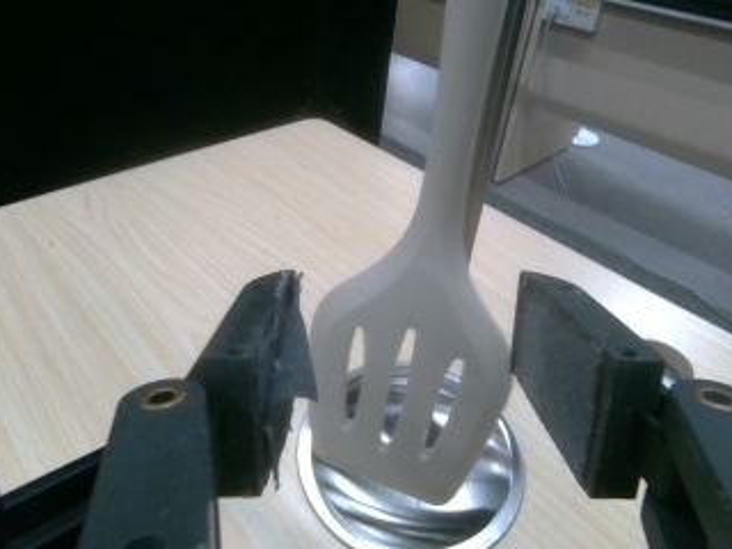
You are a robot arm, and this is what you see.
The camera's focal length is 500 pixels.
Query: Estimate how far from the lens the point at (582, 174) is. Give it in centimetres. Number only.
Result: 215
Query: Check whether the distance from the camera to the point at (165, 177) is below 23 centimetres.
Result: nope
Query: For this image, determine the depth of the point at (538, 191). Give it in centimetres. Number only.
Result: 202
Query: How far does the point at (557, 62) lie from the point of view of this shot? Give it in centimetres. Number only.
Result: 165
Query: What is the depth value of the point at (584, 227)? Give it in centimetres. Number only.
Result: 184
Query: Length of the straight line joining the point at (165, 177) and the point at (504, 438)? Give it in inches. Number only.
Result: 18
